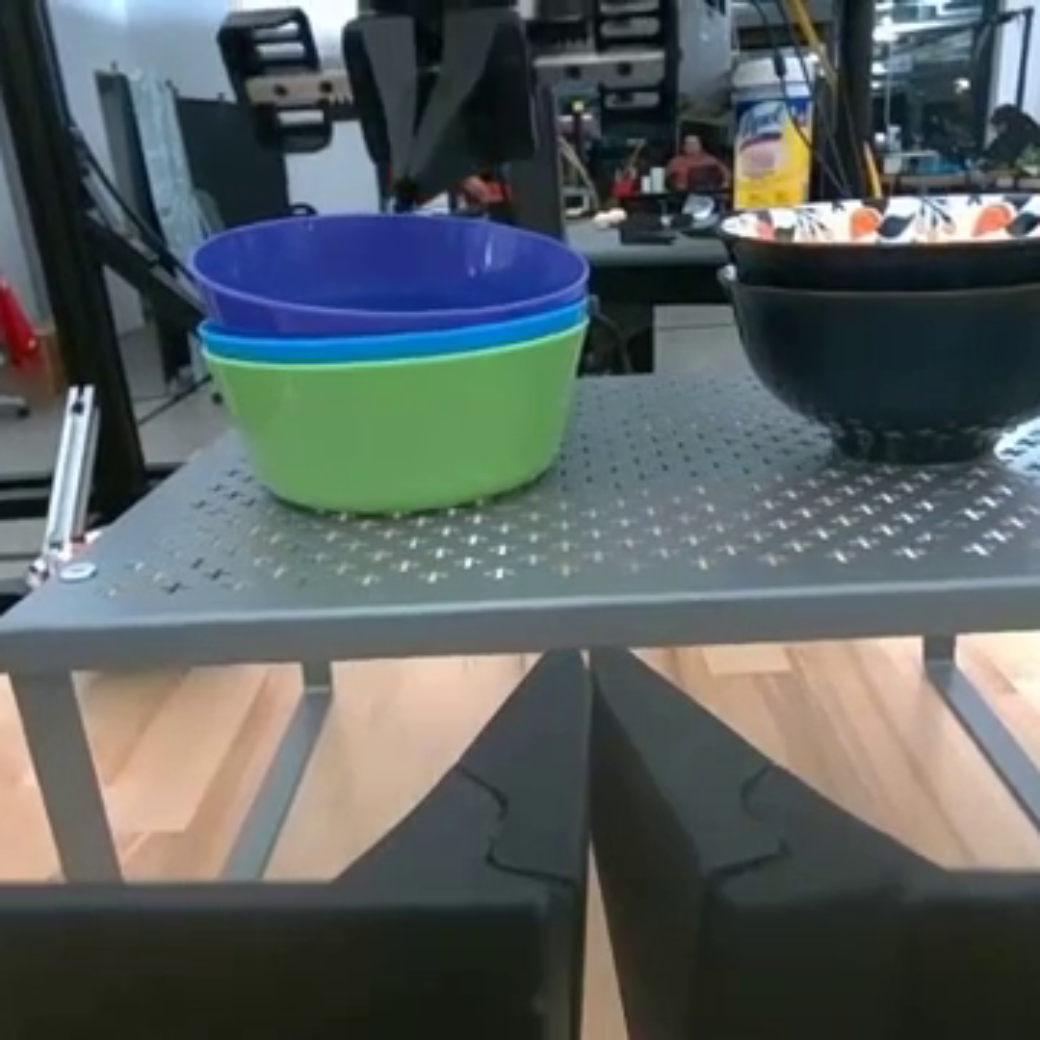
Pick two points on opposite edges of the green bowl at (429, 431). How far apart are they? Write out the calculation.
Actual size ≈ 9.2 cm
Edges: (247, 437), (567, 412)
Apparent size = √((567 - 247)² + (437 - 412)²) = 321 px
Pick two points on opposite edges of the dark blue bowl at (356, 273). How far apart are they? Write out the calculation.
Actual size ≈ 11.4 cm
Edges: (195, 274), (587, 274)
Apparent size = 587 - 195 = 392 px
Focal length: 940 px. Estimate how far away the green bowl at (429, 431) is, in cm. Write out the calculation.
Depth = focal length · actual size / apparent size = 940 · 9.2 / 321 = 26.9 cm
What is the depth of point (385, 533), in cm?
25.3
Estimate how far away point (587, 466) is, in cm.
29.6
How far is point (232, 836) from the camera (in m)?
0.38
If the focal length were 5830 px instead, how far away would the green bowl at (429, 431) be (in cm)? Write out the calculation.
Depth = focal length · actual size / apparent size = 5830 · 9.2 / 321 = 167.1 cm
